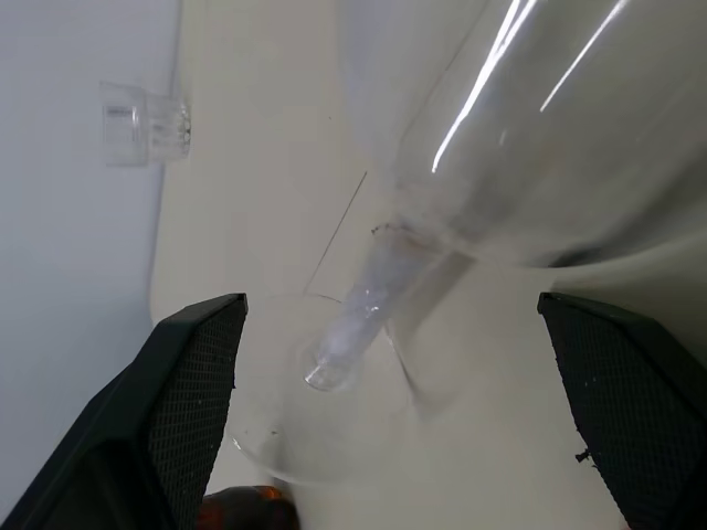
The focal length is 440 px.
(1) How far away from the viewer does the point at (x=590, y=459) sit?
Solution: 9.0 cm.
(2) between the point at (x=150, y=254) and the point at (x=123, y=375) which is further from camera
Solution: The point at (x=150, y=254).
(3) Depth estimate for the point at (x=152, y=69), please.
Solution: 48.3 cm.
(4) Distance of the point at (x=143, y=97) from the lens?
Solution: 42.1 cm.
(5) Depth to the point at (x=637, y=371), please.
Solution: 6.8 cm.
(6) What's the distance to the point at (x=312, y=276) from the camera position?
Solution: 23.7 cm.
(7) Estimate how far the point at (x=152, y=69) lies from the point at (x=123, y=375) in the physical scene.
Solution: 51.4 cm.
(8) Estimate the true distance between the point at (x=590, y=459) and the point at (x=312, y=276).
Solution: 16.6 cm.
